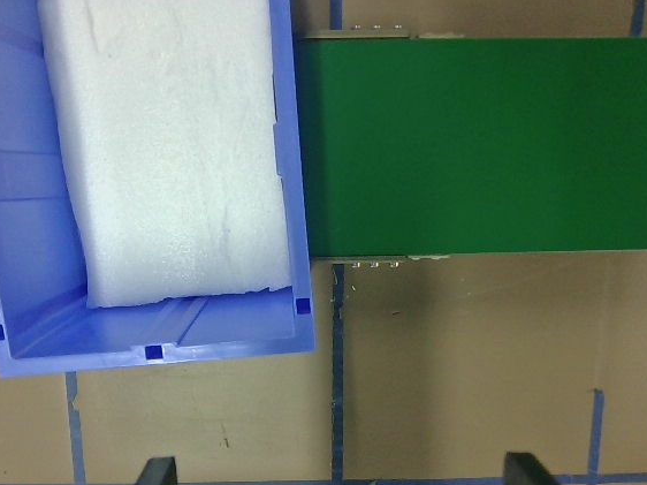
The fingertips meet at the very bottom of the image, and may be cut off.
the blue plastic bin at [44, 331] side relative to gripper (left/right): Left.
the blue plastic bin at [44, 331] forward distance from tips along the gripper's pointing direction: 21 centimeters.
